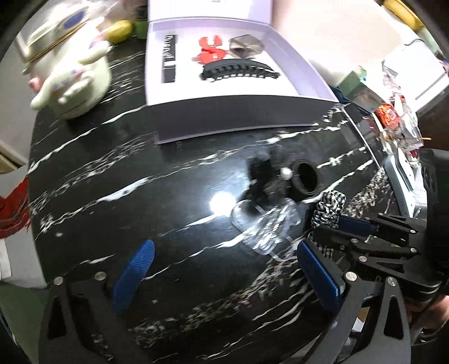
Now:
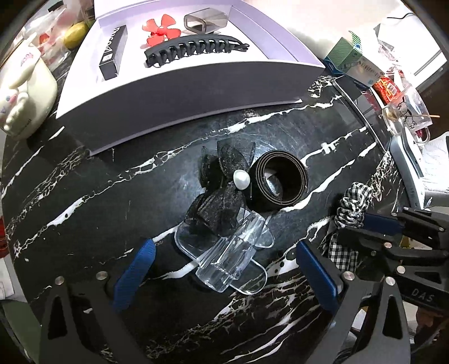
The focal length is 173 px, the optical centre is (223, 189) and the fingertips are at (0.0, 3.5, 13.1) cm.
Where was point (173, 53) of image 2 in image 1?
[223, 71]
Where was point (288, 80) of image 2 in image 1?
[311, 110]
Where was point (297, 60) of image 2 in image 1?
[319, 95]
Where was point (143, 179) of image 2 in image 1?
[207, 169]
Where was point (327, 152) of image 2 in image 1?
[333, 164]
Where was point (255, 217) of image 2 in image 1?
[287, 203]
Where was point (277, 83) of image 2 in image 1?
[304, 111]
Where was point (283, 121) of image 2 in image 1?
[304, 139]
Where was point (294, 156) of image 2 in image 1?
[314, 164]
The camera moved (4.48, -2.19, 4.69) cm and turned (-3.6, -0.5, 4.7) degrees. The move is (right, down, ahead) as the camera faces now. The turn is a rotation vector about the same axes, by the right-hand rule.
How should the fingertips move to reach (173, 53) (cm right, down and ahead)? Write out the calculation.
Same point in image 1: (223, 71)
Lens distortion: too large to triangulate
Estimated depth ~ 13.8 cm
Right of the camera ~ -5.5 cm
Down from the camera ~ -14.9 cm
Offset = (right, down, depth) - fingertips = (-5.5, -14.9, 13.8) - (0.0, 3.5, 13.1) = (-5.5, -18.4, 0.7) cm
Would closing now pinch that exact spot? no
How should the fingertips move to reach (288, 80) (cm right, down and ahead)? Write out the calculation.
Same point in image 1: (311, 110)
Lens distortion: too large to triangulate
Estimated depth ~ 12.3 cm
Right of the camera ~ 5.7 cm
Down from the camera ~ -9.7 cm
Offset = (right, down, depth) - fingertips = (5.7, -9.7, 12.3) - (0.0, 3.5, 13.1) = (5.7, -13.2, -0.8) cm
Would closing now pinch that exact spot? no
